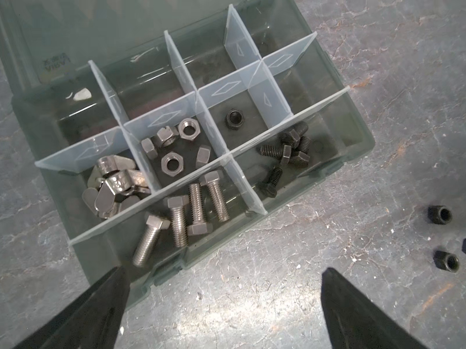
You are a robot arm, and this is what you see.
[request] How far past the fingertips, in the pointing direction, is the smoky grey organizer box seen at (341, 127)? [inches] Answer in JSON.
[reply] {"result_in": 6.5}
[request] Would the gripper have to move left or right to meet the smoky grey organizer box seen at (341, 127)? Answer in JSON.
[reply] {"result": "right"}
